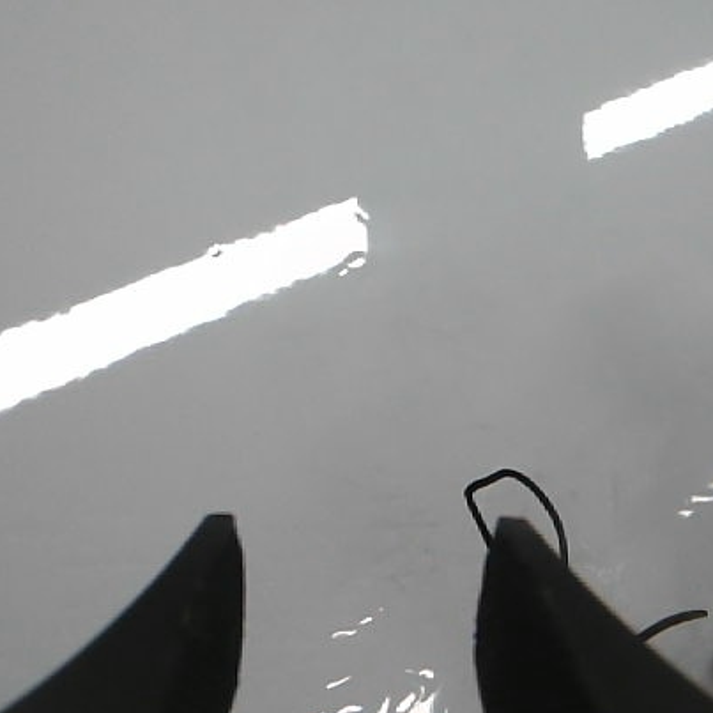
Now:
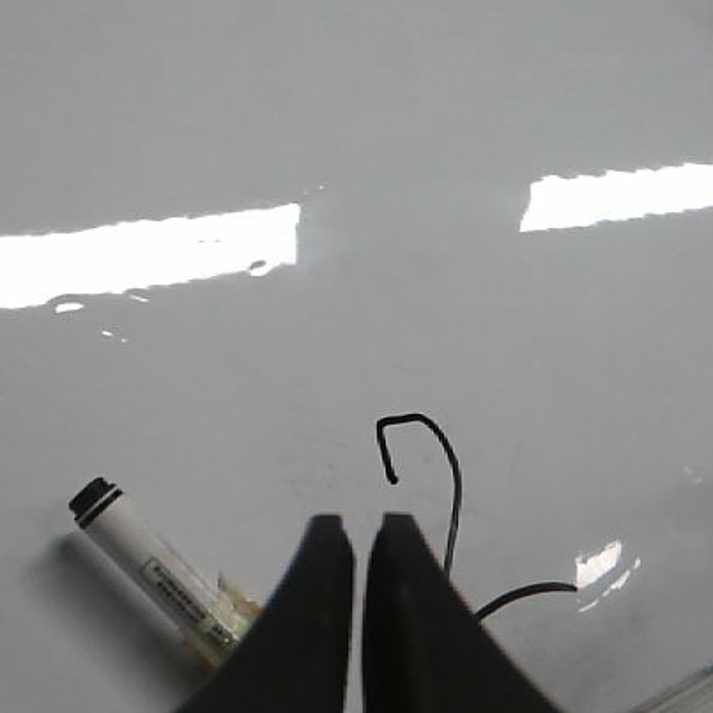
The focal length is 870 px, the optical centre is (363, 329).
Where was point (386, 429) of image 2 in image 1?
[475, 494]
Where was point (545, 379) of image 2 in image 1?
[629, 394]
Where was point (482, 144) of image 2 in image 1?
[511, 159]
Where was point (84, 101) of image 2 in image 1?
[109, 241]
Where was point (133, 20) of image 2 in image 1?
[138, 141]
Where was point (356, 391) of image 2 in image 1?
[437, 464]
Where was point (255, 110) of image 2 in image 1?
[275, 197]
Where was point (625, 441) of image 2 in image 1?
out of view
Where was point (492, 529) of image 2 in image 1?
[606, 572]
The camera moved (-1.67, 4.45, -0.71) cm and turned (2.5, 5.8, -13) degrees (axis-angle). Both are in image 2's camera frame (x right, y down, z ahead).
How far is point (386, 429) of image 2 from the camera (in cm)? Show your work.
Same point in image 1: (475, 494)
Lens distortion: small
With the camera's turn undone = (475, 494) rotated by (-2.5, -5.8, 13) degrees = (343, 544)
Parallax in y = 544 - 429 = 115 px
Pixels from centre = 544 - 329 = 215 px
Depth = (focal length · move down - pixels from centre · move ahead) / parallax = (870 · 4.45 - 215 · (-0.71)) / 115 = (3871.5 - (-152.65)) / 115 = 4024.15 / 115 = 35.0 cm
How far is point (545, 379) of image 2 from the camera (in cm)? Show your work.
Same point in image 1: (629, 394)
Lens distortion: small
With the camera's turn undone = (629, 394) rotated by (-2.5, -5.8, 13) degrees = (512, 477)
Parallax in y = 477 - 379 = 98 px
Pixels from centre = 477 - 329 = 148 px
Depth = (focal length · move down - pixels from centre · move ahead) / parallax = (870 · 4.45 - 148 · (-0.71)) / 98 = (3871.5 - (-105.08)) / 98 = 3976.58 / 98 = 40.6 cm
